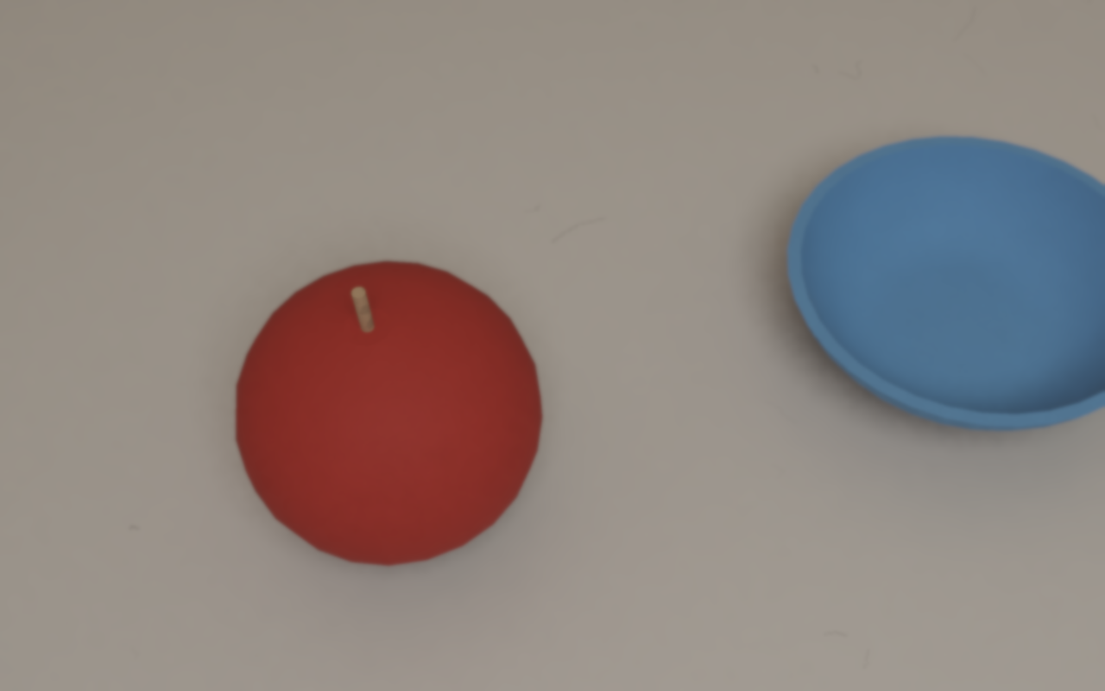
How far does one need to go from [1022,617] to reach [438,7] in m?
0.238

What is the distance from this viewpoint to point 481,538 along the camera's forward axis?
10.64 inches

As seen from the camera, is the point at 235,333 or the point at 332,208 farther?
the point at 332,208

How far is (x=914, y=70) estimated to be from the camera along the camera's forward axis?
351 mm

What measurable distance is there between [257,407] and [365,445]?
0.024m

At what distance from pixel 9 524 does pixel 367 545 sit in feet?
0.309

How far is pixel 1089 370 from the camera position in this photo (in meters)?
0.277

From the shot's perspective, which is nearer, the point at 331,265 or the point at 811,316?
the point at 811,316

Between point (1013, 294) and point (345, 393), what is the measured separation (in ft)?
0.539

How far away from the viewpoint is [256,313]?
31.0cm

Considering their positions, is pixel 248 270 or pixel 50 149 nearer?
pixel 248 270

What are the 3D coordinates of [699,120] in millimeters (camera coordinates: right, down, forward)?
(40, -61, 343)

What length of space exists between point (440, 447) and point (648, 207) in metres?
0.119

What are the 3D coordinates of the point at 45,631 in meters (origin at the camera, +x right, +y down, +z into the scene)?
(-0.106, 0.060, 0.262)

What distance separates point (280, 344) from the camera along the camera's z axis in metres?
0.237

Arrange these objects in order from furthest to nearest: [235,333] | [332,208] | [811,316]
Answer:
[332,208] > [235,333] > [811,316]

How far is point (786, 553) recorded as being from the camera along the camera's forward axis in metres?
0.265

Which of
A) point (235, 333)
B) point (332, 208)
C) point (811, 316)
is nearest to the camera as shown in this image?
point (811, 316)

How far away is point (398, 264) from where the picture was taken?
24.9 centimetres

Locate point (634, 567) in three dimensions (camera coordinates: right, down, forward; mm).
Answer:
(17, 47, 265)

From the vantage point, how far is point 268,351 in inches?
9.36

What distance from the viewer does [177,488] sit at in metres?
0.281

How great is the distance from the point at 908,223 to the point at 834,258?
2.4 cm
